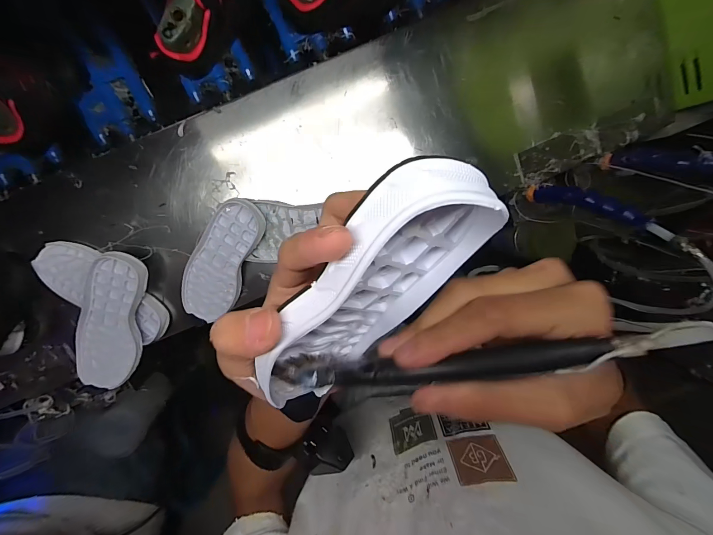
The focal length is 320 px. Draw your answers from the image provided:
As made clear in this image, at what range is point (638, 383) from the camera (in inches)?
25.73

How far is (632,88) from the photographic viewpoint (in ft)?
1.612

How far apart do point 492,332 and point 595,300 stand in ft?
0.160

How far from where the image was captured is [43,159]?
430 millimetres

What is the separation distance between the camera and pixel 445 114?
41.6 centimetres

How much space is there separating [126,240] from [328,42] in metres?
0.375

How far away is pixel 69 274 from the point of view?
0.419 m

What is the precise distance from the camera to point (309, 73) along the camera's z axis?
1.313ft

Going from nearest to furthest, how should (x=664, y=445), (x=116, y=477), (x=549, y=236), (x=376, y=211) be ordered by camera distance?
(x=376, y=211), (x=664, y=445), (x=549, y=236), (x=116, y=477)

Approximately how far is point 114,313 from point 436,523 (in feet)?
1.405

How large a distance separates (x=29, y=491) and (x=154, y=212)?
0.597 meters

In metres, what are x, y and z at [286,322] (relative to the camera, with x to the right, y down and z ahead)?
(-0.030, 0.024, 0.139)

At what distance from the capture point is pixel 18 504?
57.0 centimetres

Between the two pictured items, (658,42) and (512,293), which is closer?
(512,293)

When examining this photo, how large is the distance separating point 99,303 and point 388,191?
45.2 centimetres

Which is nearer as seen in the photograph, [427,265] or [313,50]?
[427,265]

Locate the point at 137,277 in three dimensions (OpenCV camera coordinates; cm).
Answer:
(-26.9, 1.2, 39.5)

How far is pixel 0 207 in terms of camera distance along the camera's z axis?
0.406 meters

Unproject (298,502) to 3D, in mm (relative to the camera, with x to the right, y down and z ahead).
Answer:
(-60, 246, 336)

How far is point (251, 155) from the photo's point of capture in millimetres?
415

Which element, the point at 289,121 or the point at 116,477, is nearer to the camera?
the point at 289,121

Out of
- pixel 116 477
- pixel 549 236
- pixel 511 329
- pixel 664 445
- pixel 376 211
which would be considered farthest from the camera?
pixel 116 477

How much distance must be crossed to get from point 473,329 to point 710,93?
0.541 m
